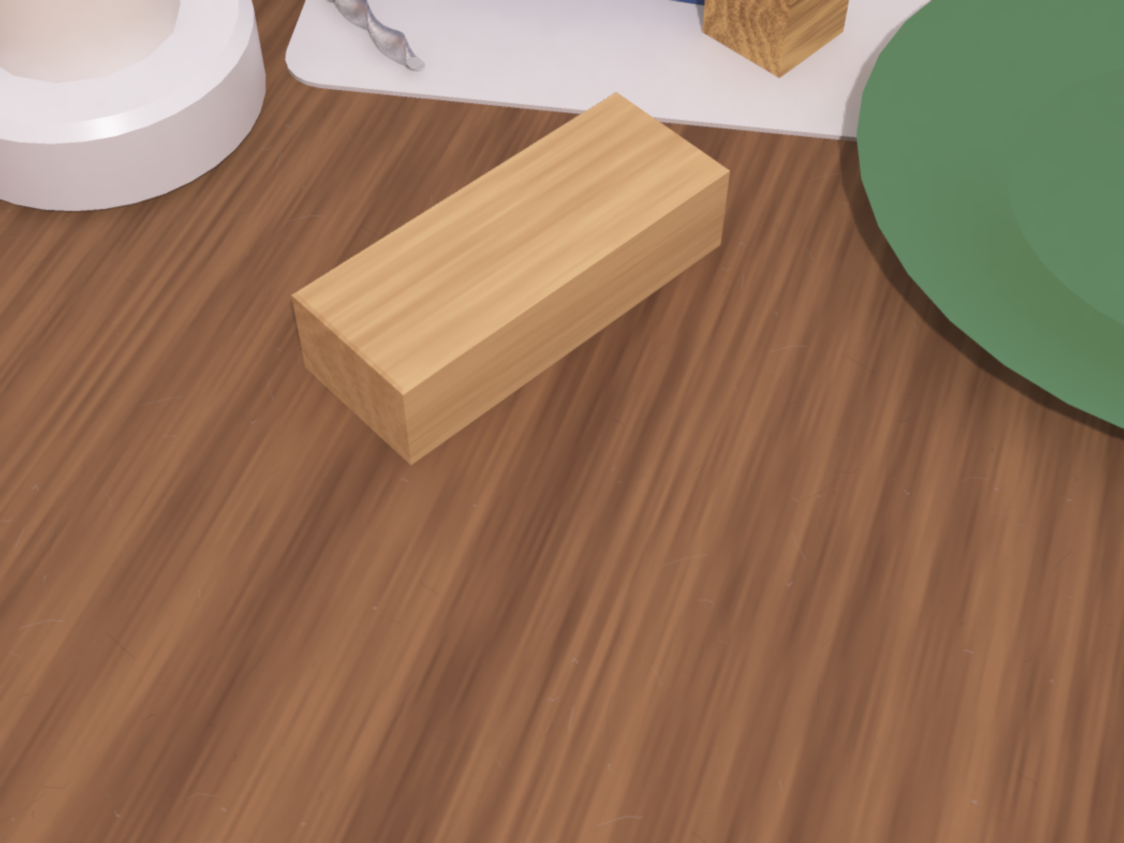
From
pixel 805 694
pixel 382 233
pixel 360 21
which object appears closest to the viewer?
pixel 805 694

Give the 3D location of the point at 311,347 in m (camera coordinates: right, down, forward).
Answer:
(-0.068, -0.020, 0.426)

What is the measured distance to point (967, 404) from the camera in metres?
0.435

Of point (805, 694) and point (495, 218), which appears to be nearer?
point (805, 694)

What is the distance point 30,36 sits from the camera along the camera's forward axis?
449 mm

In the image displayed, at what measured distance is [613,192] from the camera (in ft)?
1.441

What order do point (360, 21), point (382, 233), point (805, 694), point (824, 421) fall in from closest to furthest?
point (805, 694) → point (824, 421) → point (382, 233) → point (360, 21)

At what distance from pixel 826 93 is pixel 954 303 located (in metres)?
0.112

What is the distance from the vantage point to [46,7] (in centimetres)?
44.1

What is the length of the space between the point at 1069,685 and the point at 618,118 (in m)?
0.202

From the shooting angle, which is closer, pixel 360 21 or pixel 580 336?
pixel 580 336

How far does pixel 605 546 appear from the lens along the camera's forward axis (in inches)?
15.94

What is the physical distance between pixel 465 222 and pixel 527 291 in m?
0.031

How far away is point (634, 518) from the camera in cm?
41.0

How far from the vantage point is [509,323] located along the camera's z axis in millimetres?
411

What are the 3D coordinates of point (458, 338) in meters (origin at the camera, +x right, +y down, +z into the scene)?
(-0.027, -0.022, 0.406)

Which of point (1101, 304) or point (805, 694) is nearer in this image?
point (805, 694)

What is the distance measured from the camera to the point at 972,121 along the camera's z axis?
491mm

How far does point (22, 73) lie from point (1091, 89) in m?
0.335

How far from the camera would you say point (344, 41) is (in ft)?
1.726

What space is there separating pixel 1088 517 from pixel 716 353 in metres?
0.110

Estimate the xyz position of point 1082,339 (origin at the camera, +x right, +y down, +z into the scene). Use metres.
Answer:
(0.144, -0.023, 0.434)

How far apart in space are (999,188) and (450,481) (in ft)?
0.642
